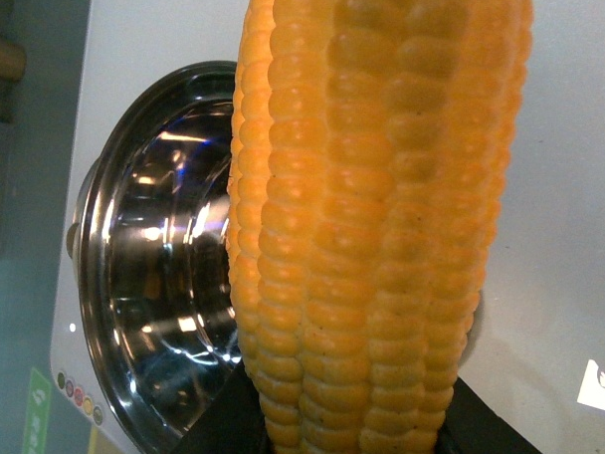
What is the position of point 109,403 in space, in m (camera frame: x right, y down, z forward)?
(-0.135, 0.124, 0.273)

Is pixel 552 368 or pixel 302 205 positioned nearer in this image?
pixel 302 205

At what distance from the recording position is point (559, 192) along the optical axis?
243 millimetres

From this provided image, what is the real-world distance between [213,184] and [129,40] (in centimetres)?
30.3

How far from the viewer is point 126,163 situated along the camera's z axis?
28.3 centimetres

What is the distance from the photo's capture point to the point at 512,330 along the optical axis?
253 millimetres

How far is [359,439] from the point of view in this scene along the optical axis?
0.205 ft

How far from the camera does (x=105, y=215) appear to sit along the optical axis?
0.950ft

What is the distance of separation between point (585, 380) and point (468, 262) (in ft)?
0.781

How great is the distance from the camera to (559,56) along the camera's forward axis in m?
0.245

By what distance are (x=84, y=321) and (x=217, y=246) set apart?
115 mm

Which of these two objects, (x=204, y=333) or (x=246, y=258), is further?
(x=204, y=333)

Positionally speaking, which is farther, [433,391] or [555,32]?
[555,32]

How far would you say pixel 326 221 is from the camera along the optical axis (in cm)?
5.7

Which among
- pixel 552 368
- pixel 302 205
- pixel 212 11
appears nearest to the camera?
pixel 302 205

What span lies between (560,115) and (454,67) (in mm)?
239

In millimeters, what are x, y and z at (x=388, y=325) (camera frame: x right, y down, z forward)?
(13, 14, 58)

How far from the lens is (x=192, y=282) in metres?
0.335

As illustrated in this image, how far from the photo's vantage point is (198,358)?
308mm

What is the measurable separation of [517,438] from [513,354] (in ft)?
0.730

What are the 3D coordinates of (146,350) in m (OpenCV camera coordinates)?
(-0.117, 0.094, 0.296)

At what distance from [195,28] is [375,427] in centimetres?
46.2

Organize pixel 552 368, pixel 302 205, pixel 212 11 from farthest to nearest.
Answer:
pixel 212 11
pixel 552 368
pixel 302 205
